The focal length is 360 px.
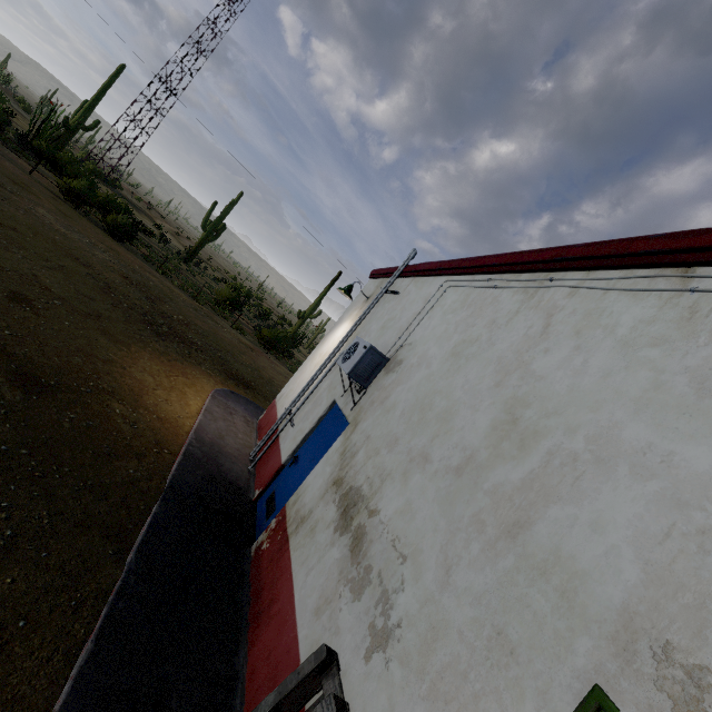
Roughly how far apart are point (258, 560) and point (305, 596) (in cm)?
144

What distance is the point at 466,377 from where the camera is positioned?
3477mm

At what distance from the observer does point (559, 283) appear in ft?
10.7

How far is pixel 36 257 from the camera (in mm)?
8562

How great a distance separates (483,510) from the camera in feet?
7.92

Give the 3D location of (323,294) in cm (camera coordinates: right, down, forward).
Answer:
(-380, -715, 4122)

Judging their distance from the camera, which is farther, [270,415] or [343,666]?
[270,415]

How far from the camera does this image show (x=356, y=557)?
3104mm

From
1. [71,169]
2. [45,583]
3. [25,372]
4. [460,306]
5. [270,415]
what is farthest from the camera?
[71,169]

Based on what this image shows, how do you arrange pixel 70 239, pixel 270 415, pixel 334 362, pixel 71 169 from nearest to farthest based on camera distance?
pixel 334 362 → pixel 270 415 → pixel 70 239 → pixel 71 169

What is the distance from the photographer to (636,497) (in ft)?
5.82

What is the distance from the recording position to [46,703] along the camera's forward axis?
2299 millimetres

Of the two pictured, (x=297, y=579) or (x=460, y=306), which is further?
(x=460, y=306)

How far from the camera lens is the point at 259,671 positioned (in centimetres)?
317

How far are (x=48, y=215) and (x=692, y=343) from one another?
1834cm

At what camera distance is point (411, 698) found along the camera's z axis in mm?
2021

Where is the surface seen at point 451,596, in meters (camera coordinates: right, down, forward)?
(0.59, 1.50, 2.21)

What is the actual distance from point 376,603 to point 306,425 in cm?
378

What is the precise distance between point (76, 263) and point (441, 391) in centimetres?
1165

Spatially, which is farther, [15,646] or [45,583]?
[45,583]

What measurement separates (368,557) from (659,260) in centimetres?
314

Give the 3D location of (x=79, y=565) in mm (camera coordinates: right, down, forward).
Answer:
(-2453, 1860, 3158)

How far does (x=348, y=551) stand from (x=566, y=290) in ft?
9.95
